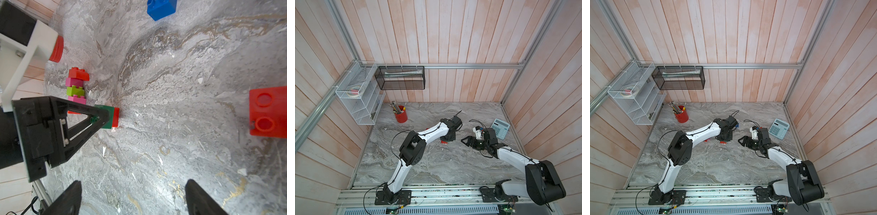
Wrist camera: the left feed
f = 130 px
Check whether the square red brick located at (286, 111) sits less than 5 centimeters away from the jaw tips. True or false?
false
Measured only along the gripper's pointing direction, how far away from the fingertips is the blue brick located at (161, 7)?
approximately 0.137 meters
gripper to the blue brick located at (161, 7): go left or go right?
right
